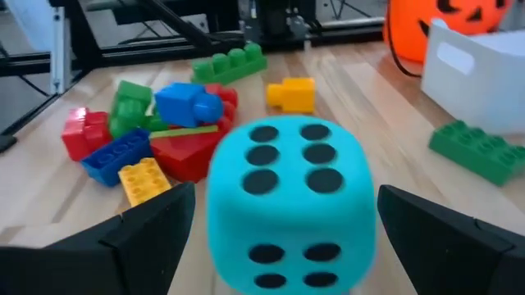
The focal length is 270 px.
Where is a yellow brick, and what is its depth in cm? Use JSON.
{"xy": [144, 181], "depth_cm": 21.7}
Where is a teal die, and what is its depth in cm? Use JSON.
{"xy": [290, 205], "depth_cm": 11.1}
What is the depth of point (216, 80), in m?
0.391
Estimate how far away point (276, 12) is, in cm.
47.7
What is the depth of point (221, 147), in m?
0.147
